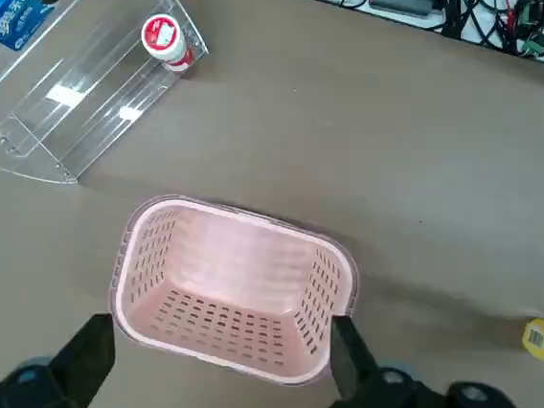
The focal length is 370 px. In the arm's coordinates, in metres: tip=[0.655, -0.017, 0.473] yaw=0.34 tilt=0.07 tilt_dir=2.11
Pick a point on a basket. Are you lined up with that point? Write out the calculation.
Basket: pixel (158, 225)
Going straight down, the gripper lands at: (247, 213)
Offset right in the image ≈ -0.127 m
Offset up in the image ≈ -0.009 m
Image right, in the arm's axes = (cos(yaw), sin(yaw)) = (cos(0.34), sin(0.34)) = (0.943, 0.333)
Image up, in the arm's axes = (-sin(yaw), cos(yaw)) = (-0.333, 0.943)
Move = offset right * image right + offset up * image up = -0.127 * (0.943, 0.333) + (-0.009) * (-0.333, 0.943) = (-0.117, -0.051) m
Goal = tip + move = (0.655, -0.017) + (-0.117, -0.051) = (0.538, -0.068) m
Length of the move = sqrt((-0.117)^2 + (-0.051)^2) = 0.128 m
Lined up (within 0.02 m)? 0.128 >= 0.02, so no
